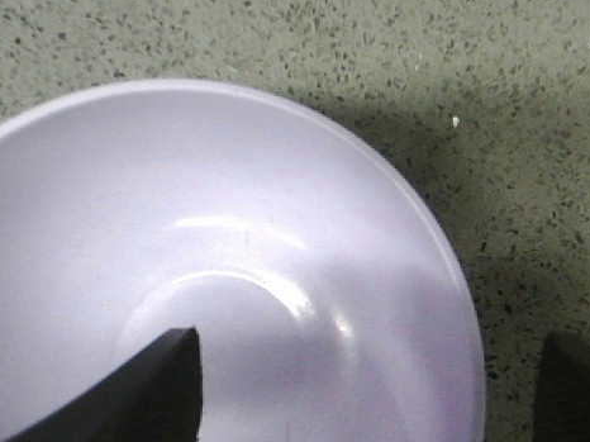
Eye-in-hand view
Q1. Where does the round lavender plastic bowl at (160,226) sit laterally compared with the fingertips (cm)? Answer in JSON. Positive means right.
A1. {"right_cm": -6.1}

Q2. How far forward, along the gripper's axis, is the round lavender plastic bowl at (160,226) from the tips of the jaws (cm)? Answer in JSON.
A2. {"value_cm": 6.5}

